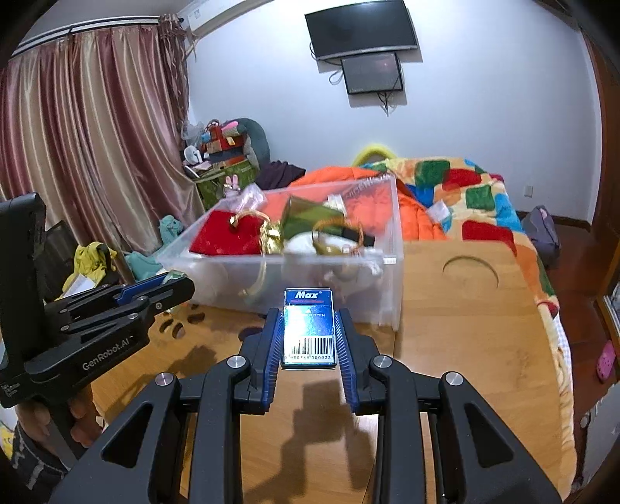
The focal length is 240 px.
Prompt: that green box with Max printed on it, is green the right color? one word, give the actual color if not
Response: Blue

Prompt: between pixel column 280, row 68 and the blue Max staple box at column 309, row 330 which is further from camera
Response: pixel column 280, row 68

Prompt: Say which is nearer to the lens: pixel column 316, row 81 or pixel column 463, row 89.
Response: pixel column 463, row 89

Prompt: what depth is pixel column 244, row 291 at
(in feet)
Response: 0.7 ft

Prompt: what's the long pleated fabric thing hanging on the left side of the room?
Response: A curtain

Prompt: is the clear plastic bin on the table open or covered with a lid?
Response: The clear bin is open at the top.

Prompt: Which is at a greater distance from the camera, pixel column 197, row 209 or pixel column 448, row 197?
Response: pixel column 197, row 209

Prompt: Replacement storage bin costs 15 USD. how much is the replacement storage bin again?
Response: The replacement storage bin costs 15 USD.

